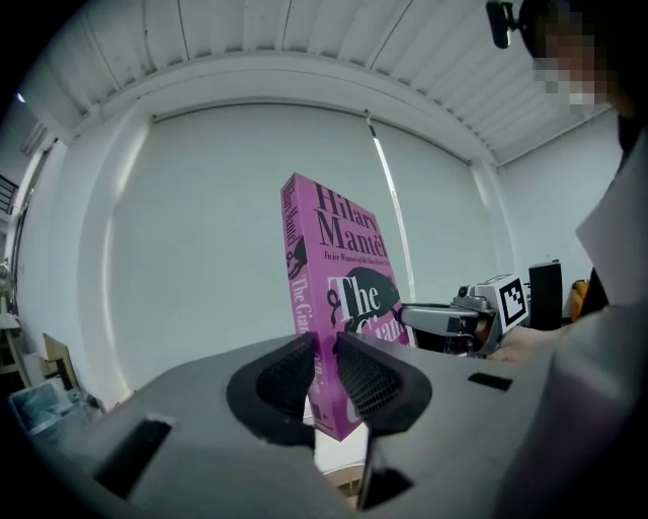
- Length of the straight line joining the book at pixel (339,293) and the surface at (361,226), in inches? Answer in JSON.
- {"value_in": 3.3}
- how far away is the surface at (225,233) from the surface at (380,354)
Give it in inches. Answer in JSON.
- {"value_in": 28.8}
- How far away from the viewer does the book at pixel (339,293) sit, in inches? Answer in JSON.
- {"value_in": 5.0}
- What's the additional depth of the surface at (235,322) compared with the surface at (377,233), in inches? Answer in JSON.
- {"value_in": 14.7}
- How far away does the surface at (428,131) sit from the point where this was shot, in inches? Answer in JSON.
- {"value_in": 43.2}
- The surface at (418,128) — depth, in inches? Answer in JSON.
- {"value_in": 42.3}
